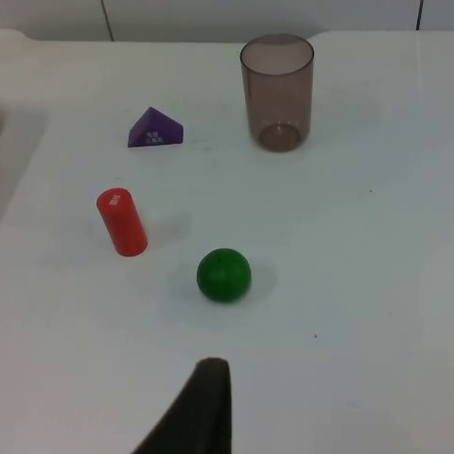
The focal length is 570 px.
Q1. Is the pixel column number of the purple block located at (154, 128) lower than that of the image's centre column?
A1. yes

Q2. On which side should I place a label so it sits over the purple block located at (154, 128), left or right?
A2. left

